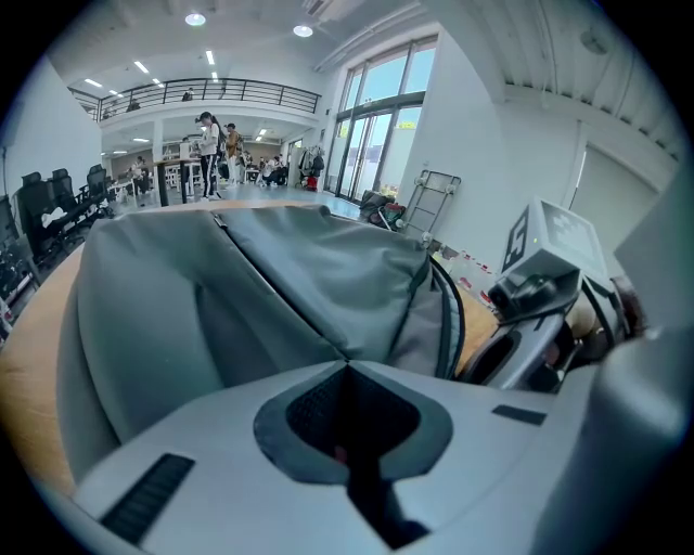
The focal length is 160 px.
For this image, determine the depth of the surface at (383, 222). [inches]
Maybe 99 inches.
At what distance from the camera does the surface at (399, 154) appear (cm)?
Its depth is about 274 centimetres.
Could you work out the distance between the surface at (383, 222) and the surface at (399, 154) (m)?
1.70 metres or so.
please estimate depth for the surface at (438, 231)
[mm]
Looks like 2113 millimetres.
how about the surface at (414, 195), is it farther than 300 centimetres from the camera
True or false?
False.
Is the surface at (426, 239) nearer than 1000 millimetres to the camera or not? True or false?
False.
